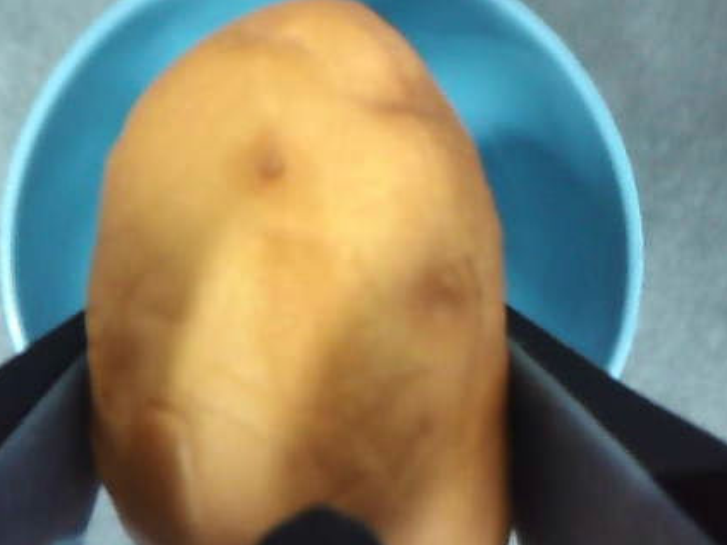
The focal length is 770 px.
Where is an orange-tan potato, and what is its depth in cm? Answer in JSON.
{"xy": [296, 282], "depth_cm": 8.3}
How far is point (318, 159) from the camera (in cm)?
9.0
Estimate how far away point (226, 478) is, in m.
0.079
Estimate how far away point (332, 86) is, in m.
0.096
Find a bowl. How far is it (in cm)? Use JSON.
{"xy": [554, 183], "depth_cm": 16.8}
